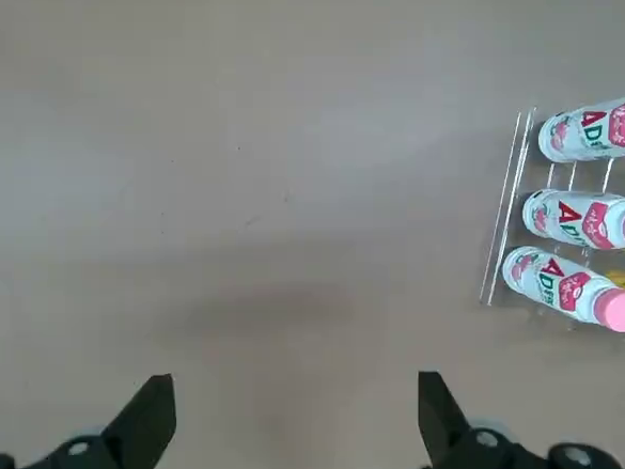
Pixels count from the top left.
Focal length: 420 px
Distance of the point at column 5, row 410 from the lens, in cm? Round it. 69 centimetres
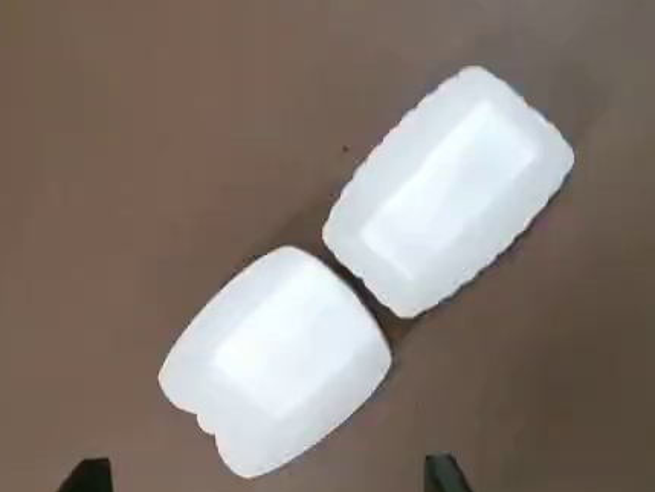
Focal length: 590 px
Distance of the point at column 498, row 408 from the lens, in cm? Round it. 37 centimetres
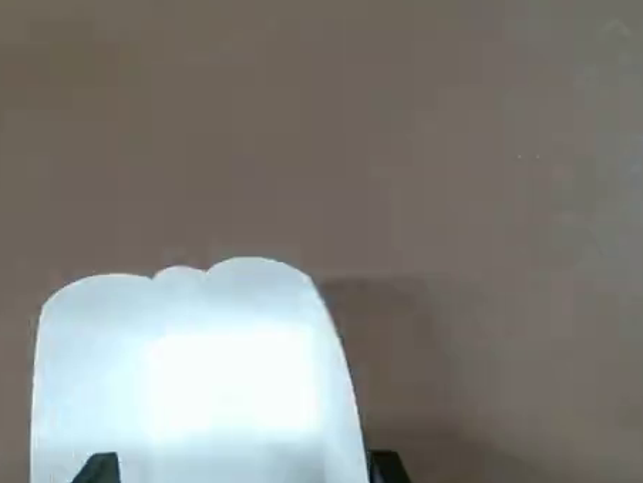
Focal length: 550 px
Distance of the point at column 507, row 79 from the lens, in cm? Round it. 19 centimetres
